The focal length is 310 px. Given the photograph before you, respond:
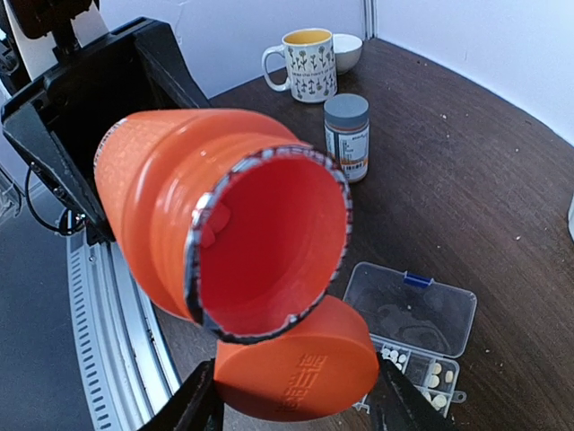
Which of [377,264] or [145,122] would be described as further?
[377,264]

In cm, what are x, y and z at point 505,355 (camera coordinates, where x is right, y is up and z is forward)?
(21.4, -14.1, 22.9)

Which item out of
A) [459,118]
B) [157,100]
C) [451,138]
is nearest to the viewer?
[157,100]

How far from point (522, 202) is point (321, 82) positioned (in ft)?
1.223

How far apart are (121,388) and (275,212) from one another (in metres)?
0.322

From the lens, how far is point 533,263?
0.278 meters

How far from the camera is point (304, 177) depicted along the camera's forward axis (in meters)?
0.069

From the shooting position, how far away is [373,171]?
0.405 meters

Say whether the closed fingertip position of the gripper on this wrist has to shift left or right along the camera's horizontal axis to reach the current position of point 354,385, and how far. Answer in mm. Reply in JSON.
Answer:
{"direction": "right", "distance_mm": 18}

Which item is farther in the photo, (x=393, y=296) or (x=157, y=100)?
(x=393, y=296)

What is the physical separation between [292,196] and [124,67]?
0.414ft

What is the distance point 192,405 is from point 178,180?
0.191 feet

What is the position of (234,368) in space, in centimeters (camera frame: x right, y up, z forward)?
(-1.5, -4.2, 7.4)

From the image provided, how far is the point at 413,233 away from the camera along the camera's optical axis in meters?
0.335

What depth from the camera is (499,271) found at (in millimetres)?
284

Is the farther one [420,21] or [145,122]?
[420,21]

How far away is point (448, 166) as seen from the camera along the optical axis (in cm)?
39.0

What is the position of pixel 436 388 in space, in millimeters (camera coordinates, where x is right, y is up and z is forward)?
(132, -160, 224)

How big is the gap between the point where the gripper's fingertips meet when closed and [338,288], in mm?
223

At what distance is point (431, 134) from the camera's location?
437 mm

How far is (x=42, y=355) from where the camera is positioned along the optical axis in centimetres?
28.9

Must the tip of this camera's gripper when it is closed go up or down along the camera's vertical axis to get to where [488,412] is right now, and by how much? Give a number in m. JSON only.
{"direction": "down", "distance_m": 0.131}

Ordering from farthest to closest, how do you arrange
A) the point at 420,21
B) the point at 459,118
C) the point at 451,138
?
the point at 420,21 → the point at 459,118 → the point at 451,138

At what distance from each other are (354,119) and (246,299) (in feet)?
0.923

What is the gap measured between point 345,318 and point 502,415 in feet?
0.880

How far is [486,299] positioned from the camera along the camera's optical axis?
269 mm

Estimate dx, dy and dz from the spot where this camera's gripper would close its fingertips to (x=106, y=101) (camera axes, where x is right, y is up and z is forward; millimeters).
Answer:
(-101, 114, 44)
